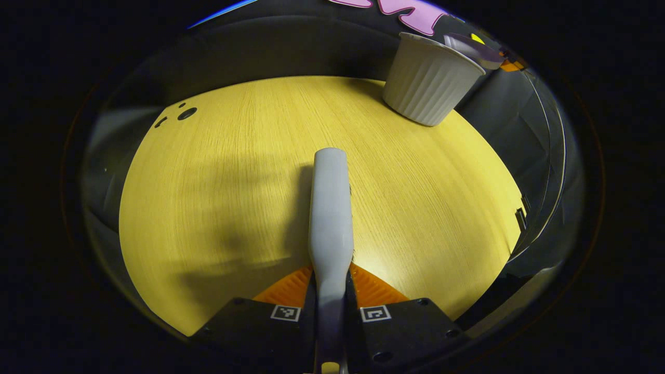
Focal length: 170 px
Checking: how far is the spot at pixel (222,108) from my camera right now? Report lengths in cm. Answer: 24.6cm
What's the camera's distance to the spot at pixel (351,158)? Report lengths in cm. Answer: 23.4cm
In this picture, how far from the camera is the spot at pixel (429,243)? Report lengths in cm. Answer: 19.2cm
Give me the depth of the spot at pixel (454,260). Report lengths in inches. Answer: 7.3in
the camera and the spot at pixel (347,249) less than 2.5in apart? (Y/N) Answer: N
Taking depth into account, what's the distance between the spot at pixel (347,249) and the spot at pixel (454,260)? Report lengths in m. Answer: 0.206m
